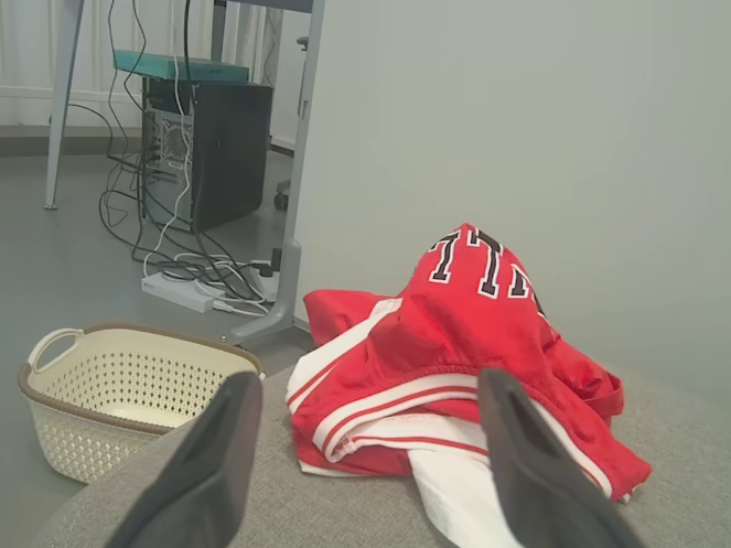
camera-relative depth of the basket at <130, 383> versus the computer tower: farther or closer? closer
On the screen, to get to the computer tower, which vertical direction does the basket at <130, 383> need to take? up
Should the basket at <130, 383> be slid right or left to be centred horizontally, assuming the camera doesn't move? right
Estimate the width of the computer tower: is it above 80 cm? No
